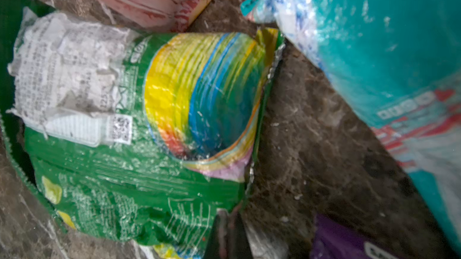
[INFO] the green packet offset from fingertips along pointing direction: 5 millimeters.
[INFO] the green packet left-right relation to gripper: Left.
